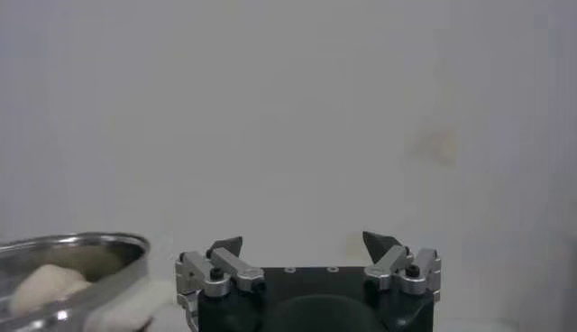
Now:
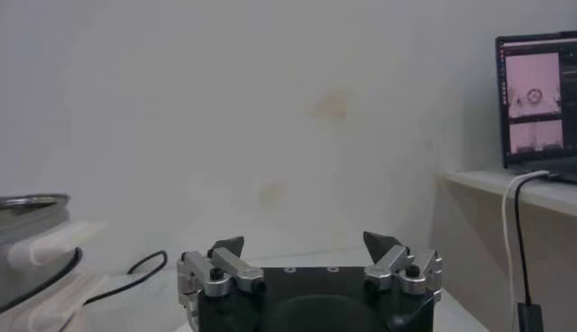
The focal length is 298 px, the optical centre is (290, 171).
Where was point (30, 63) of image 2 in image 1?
[135, 100]
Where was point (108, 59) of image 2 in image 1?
[199, 94]
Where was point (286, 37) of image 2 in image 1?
[381, 68]
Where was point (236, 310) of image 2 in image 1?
on the gripper
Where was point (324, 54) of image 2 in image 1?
[426, 87]
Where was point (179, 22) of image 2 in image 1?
[268, 56]
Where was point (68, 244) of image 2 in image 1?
[139, 316]
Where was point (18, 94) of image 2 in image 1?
[124, 127]
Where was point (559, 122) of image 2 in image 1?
out of view
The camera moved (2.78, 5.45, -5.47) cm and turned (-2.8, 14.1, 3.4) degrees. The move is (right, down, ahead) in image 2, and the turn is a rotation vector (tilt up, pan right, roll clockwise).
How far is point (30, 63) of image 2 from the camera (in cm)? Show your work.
In image 1: (135, 100)
Lens distortion: small
Without the rotation = (135, 100) rotated by (2.8, -14.1, -3.4) degrees = (17, 83)
Shift in y = 83 - 63 = 20 px
Pixels from centre = 83 - 171 = -88 px
Depth = (focal length * move down - pixels from centre * move ahead) / shift = (298 * 5.45 - (-88) * (-5.47)) / 20 = (1624.1 - 481.36) / 20 = 1142.74 / 20 = 57.1 cm
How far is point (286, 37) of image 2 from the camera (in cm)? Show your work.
In image 1: (381, 68)
Lens distortion: small
Without the rotation = (381, 68) rotated by (2.8, -14.1, -3.4) degrees = (299, 53)
Shift in y = 53 - 37 = 16 px
Pixels from centre = 53 - 171 = -118 px
Depth = (focal length * move down - pixels from centre * move ahead) / shift = (298 * 5.45 - (-118) * (-5.47)) / 16 = (1624.1 - 645.46) / 16 = 978.64 / 16 = 61.2 cm
